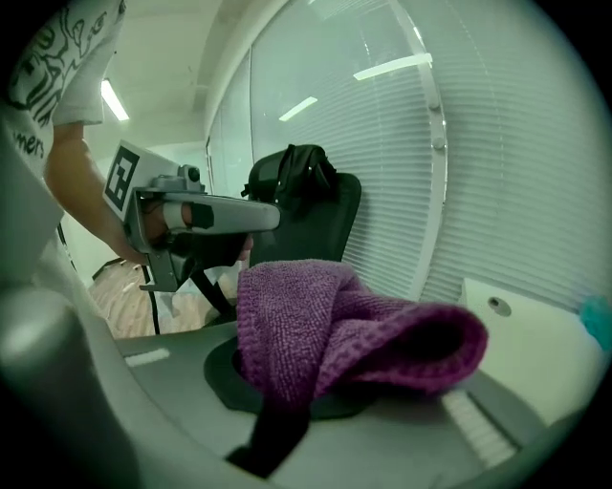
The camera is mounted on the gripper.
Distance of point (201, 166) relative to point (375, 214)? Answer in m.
Approximately 4.320 m
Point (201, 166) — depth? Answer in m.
Approximately 3.079 m
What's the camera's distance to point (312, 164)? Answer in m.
Approximately 0.406 m
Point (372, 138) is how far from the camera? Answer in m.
Approximately 0.389 m
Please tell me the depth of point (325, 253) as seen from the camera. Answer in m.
Approximately 0.506 m
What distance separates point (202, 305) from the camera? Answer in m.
Approximately 1.216 m
